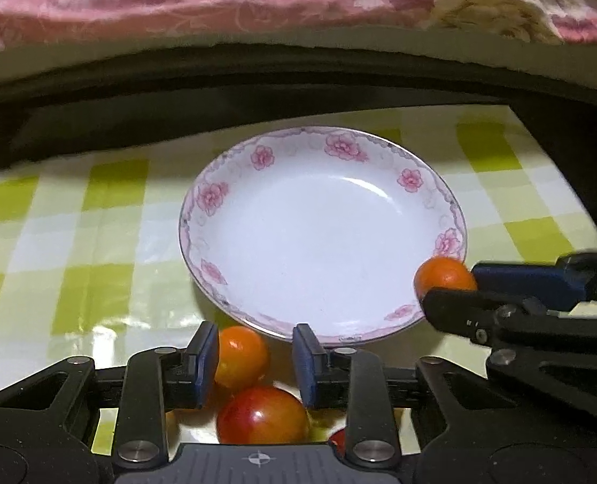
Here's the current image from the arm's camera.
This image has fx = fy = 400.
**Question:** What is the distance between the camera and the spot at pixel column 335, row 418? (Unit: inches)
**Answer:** Close to 7.8 in.

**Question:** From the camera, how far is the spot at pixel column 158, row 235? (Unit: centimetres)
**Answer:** I'd say 27.9 cm.

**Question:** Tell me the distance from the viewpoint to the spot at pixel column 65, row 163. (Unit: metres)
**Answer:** The camera is 0.328 m from the spot at pixel column 65, row 163.

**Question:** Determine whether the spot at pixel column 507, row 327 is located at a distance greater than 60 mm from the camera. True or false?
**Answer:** true

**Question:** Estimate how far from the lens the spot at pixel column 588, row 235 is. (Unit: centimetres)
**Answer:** Looks like 28.2 cm.

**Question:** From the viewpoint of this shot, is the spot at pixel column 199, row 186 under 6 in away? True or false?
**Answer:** false

